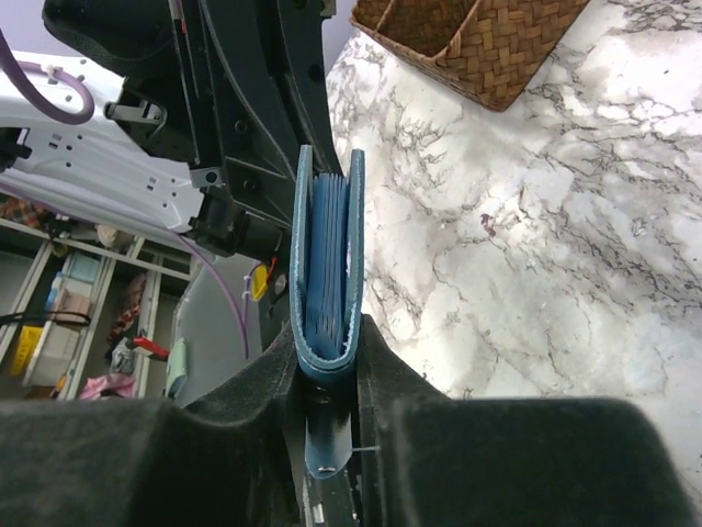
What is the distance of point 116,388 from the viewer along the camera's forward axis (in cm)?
211.5

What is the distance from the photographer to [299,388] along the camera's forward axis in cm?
9.5

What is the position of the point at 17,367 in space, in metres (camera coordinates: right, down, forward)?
(-1.620, 0.482, 2.038)

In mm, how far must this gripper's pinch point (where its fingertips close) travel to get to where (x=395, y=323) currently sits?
249

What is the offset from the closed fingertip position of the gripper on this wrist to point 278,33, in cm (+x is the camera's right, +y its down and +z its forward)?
(-2.9, -12.4, 4.3)

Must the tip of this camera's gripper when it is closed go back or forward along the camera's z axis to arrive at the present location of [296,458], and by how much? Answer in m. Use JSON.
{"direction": "back", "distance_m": 0.061}

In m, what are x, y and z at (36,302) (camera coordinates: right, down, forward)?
(-1.675, 0.188, 2.239)

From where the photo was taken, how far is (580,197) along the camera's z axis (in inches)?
10.92

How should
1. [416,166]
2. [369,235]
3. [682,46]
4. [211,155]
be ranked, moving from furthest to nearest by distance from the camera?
[369,235]
[416,166]
[682,46]
[211,155]

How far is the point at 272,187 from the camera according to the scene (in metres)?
0.215

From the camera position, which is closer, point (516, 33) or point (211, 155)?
point (211, 155)

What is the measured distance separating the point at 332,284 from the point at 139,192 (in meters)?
0.497

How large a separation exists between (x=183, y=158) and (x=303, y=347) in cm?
29.5

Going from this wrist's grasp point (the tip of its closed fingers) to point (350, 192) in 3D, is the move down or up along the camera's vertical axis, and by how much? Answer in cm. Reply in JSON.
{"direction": "up", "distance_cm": 4.0}

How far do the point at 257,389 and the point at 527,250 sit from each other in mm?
259

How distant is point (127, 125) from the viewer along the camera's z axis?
12.57 inches

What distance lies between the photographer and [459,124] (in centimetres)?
40.4

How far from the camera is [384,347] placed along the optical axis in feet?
0.356

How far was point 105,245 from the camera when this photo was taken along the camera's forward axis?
2430 millimetres

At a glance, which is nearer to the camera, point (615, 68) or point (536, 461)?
point (536, 461)

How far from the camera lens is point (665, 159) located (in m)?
0.241

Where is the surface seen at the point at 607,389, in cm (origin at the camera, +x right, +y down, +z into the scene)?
(13.6, 6.6, 23.0)

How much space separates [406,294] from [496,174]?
12.9cm

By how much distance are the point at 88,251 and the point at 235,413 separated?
297.4 cm

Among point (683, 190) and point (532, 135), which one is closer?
point (683, 190)

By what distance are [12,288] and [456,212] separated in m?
2.816

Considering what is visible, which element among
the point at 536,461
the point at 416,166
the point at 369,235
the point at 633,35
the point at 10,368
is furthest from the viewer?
the point at 10,368
